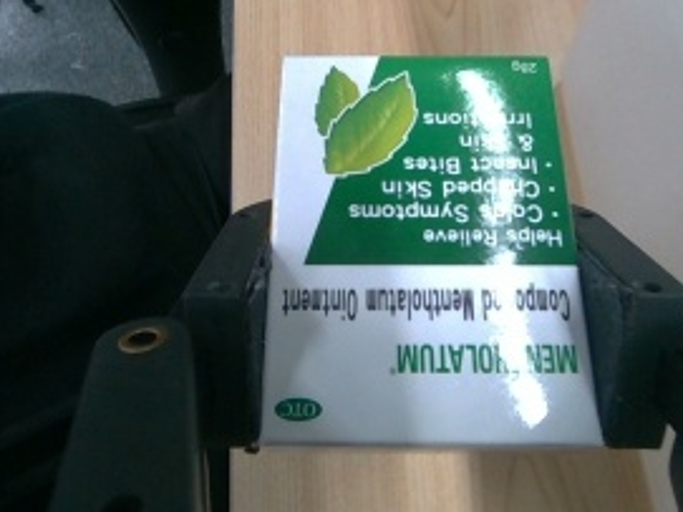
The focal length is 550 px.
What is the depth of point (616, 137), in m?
0.184
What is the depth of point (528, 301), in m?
0.086
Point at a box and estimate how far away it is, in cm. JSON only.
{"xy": [427, 346], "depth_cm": 8.3}
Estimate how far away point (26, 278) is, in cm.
24.5
